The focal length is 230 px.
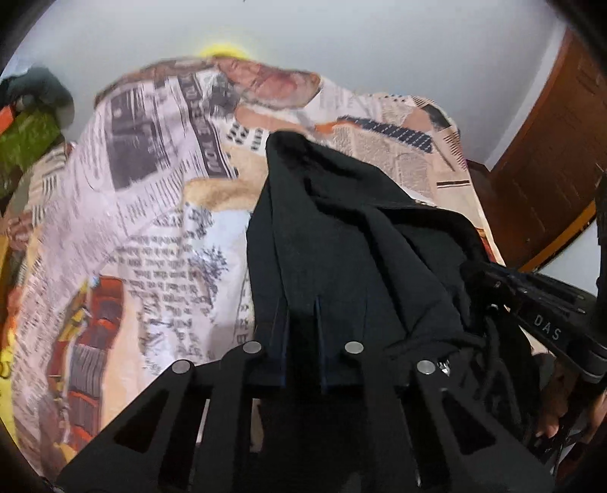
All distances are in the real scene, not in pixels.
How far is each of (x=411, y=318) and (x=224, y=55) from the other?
1.11m

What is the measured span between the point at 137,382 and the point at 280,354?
0.605ft

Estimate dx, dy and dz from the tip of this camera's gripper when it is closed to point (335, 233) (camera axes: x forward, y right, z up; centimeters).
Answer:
(4.3, 2.4, 4.4)

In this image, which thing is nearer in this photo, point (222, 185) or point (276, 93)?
point (222, 185)

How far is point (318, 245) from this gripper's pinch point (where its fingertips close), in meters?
0.05

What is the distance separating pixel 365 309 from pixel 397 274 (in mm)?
38

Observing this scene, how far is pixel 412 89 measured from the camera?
0.97 m

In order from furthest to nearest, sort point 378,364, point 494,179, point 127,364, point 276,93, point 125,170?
point 494,179 → point 276,93 → point 125,170 → point 127,364 → point 378,364

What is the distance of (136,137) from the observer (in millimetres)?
193

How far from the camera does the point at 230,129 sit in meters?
0.26

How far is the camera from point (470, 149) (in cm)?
138.4

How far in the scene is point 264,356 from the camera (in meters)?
0.07

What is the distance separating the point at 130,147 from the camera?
18.8cm

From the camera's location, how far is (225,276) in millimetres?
170

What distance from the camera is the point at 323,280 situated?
0.483 feet

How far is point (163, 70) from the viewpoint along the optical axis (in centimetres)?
22.7

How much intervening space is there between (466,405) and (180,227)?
0.732ft

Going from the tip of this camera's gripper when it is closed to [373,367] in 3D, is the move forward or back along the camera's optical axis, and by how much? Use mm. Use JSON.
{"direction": "back", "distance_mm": 64}

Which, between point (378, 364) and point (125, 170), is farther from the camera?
point (125, 170)

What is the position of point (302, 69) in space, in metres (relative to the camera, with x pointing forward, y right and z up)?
(0.852, -0.006, 0.817)

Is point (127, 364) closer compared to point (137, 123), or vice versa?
point (127, 364)

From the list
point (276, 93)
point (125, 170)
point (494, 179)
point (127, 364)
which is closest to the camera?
point (127, 364)

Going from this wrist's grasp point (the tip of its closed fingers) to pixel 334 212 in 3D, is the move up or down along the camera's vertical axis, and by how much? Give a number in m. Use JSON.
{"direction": "up", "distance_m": 0.061}

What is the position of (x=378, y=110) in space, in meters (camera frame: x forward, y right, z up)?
(0.336, 0.128, 0.232)

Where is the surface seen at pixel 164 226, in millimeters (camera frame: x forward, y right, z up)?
(186, -127, 17)

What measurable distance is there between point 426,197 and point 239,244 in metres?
0.31

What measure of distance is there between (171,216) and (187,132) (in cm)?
11.0
